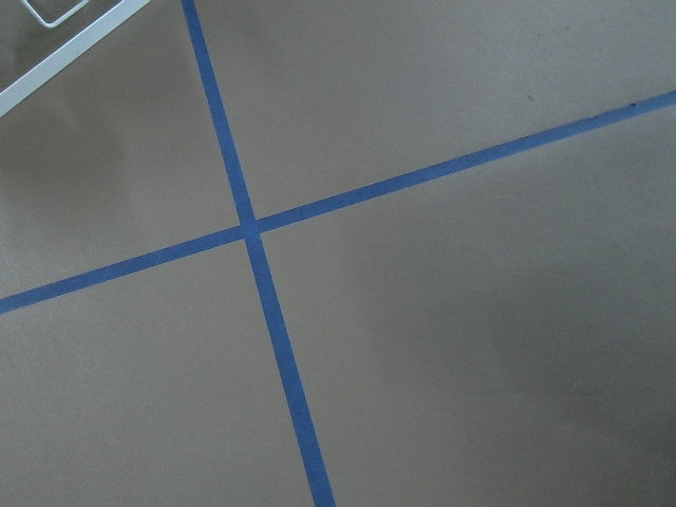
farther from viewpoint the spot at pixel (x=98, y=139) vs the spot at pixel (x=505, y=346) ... The spot at pixel (x=98, y=139)
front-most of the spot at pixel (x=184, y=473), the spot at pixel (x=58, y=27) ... The spot at pixel (x=184, y=473)
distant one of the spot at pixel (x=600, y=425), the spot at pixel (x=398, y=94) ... The spot at pixel (x=398, y=94)
